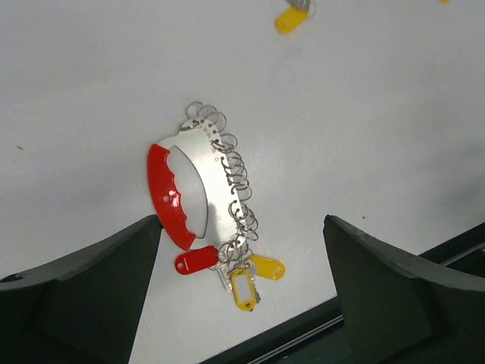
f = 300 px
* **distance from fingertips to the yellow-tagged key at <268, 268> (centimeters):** 20.8
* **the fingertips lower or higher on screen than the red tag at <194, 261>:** higher
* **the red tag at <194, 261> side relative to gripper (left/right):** left
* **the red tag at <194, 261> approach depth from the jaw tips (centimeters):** 5.8
